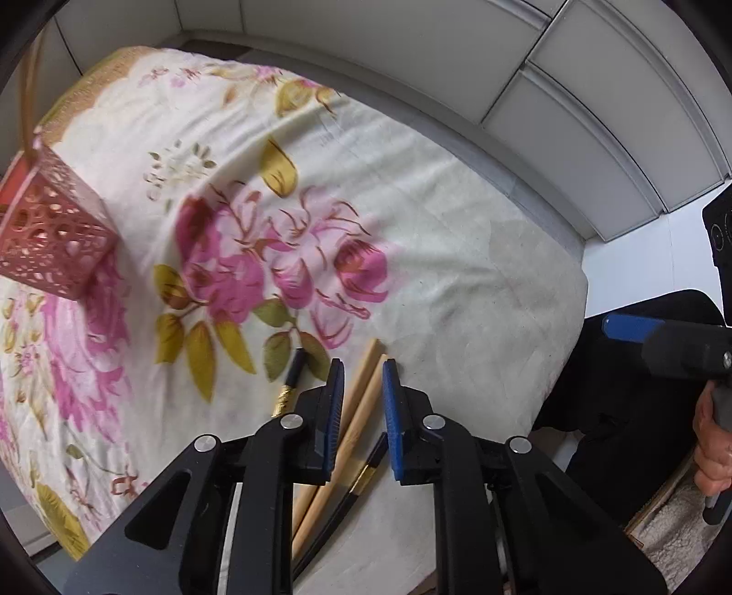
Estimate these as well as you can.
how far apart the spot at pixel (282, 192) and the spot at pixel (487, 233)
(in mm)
139 mm
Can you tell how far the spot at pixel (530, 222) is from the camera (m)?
0.188 m
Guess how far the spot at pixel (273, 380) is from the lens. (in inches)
5.7 in
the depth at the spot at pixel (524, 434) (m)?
0.156 m
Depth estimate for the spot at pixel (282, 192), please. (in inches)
6.5 in
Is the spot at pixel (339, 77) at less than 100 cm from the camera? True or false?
True
